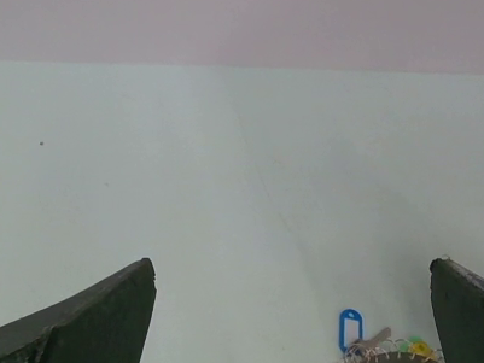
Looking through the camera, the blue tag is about 44 cm away.
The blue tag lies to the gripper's right.
